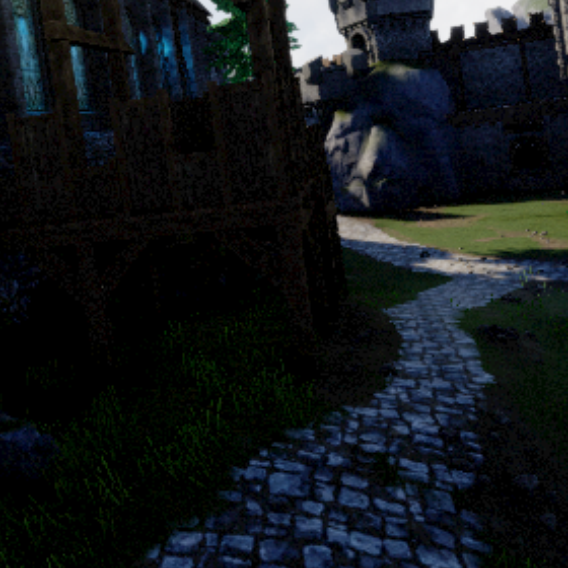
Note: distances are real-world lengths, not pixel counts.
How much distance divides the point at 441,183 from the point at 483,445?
39.3m

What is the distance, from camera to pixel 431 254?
3324 centimetres

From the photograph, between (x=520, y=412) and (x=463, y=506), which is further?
(x=520, y=412)

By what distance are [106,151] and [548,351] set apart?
41.5 ft

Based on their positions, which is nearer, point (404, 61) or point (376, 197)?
point (376, 197)

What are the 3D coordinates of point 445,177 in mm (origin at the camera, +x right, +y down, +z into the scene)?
(11175, -7928, 47412)

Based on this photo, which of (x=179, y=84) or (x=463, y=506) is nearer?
(x=463, y=506)

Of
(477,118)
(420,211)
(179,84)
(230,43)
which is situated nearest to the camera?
(179,84)

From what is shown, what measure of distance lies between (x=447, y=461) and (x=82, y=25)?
641 inches

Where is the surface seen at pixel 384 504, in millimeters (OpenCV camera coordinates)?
(1085, 2420, 8605)

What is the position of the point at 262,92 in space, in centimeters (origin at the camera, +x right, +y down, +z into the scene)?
(-35, -329, 1072)

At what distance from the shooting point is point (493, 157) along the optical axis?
1907 inches

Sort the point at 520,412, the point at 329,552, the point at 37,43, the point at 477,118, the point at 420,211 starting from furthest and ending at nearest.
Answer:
1. the point at 477,118
2. the point at 420,211
3. the point at 37,43
4. the point at 520,412
5. the point at 329,552

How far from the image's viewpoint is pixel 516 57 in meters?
52.7

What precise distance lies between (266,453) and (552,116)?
44544 millimetres

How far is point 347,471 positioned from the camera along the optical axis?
9097mm

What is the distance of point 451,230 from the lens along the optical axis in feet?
125

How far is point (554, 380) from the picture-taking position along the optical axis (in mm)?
14033

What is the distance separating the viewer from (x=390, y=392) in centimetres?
1139

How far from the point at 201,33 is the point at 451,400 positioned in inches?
1116

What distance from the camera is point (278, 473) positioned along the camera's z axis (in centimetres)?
896

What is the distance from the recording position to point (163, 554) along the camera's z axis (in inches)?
309

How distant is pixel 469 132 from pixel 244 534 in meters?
44.7
